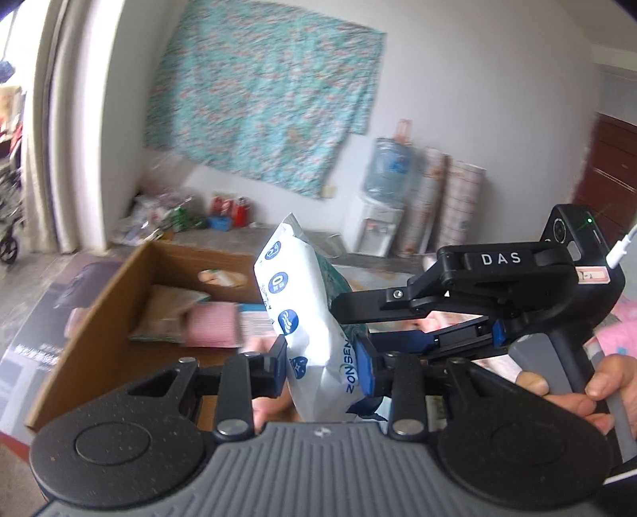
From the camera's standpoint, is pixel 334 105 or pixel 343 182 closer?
pixel 334 105

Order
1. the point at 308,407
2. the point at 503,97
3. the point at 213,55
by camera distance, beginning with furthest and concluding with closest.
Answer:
the point at 503,97
the point at 213,55
the point at 308,407

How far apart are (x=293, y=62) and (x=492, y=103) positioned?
4.714ft

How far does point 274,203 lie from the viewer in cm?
193.9

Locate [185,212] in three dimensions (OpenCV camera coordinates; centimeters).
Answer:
(-85.5, -37.5, 170.2)

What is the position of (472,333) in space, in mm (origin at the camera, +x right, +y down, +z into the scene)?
(95, 38, 169)

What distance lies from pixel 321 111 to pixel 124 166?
4.030 feet

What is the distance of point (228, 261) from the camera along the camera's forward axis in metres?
0.49

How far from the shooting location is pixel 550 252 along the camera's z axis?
0.11 metres

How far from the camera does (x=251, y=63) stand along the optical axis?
4.654 ft

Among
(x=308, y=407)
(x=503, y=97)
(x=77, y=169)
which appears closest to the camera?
(x=308, y=407)

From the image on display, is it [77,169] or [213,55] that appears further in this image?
[213,55]

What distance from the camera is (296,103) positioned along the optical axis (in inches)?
62.93

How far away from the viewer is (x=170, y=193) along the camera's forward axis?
168.9 cm

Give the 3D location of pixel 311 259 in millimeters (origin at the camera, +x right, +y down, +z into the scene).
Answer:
(-5, -7, 161)

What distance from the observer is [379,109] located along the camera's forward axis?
65.92 inches

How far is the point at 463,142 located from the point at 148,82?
6.997 feet

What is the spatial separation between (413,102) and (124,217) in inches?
77.11

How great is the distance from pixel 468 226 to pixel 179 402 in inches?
86.77

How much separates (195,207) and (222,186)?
23.2 centimetres

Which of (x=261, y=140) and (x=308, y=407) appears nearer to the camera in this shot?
(x=308, y=407)

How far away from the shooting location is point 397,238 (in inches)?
79.32

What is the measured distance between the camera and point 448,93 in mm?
1629
